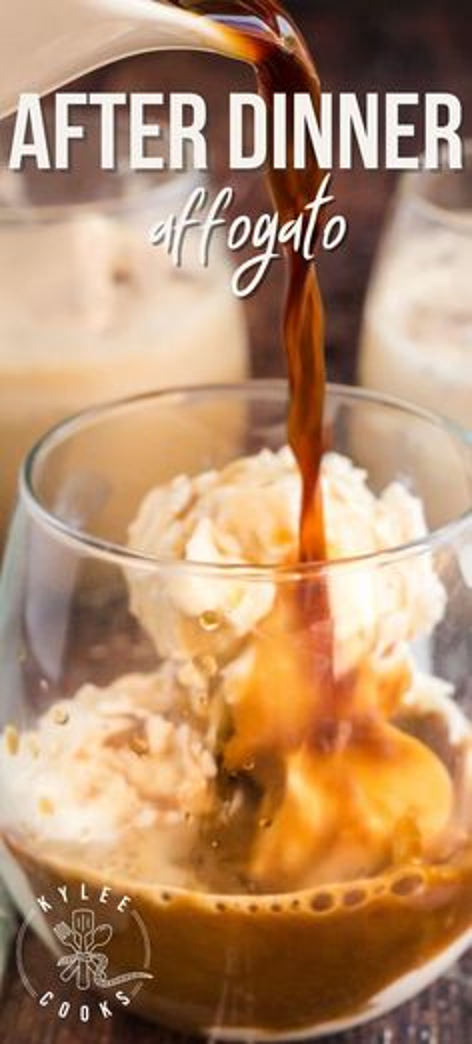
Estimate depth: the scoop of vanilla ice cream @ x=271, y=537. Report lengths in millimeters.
The depth is 478 mm.

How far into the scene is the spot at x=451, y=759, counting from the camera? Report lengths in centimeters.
The spot at x=451, y=759 sits about 46.1 cm away.

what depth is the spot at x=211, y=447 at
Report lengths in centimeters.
Roughly 53.6 cm from the viewpoint.

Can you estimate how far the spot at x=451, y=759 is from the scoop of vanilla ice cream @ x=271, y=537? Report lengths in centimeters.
Looks like 4.7 cm.

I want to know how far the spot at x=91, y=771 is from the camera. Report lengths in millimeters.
It's about 463 mm away.

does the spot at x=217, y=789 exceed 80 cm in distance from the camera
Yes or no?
no

